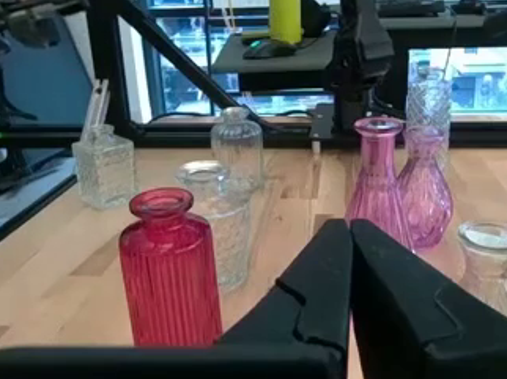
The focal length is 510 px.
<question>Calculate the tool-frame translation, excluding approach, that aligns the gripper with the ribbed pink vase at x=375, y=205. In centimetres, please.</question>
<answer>Right: 4.2 centimeters; down: 11.6 centimeters.</answer>
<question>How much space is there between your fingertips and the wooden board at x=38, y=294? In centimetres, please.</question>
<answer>40.9 centimeters.</answer>
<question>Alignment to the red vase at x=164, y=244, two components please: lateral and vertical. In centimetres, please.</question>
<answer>Left: 8.6 centimeters; down: 8.6 centimeters.</answer>
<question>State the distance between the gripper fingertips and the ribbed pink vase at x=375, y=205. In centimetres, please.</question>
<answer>27.8 centimeters.</answer>
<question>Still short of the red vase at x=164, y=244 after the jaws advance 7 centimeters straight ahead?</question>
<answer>Yes.</answer>
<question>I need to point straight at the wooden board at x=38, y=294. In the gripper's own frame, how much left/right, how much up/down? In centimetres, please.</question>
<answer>Left: 23.5 centimeters; down: 20.7 centimeters.</answer>
